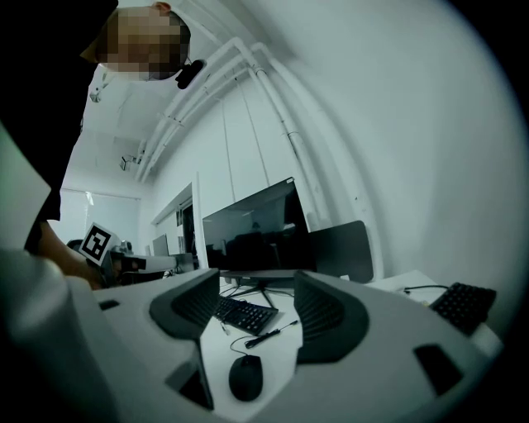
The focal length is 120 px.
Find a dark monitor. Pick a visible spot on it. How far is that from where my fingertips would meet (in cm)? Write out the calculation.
Where the fingertips would meet: at (252, 270), depth ≈ 10.7 cm
Dark monitor: at (261, 232), depth ≈ 50.1 cm
Ahead = object depth − fingertip depth = 50.1 − 10.7 = 39.4 cm
Right of the fingertips ≈ 1.2 cm
Down from the fingertips ≈ 3.3 cm
Distance = √(ahead² + right² + down²) = √(39.4² + 1.2² + 3.3²) = 39.6 cm
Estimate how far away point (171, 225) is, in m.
1.912
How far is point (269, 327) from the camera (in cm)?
29.8
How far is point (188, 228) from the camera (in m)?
1.745
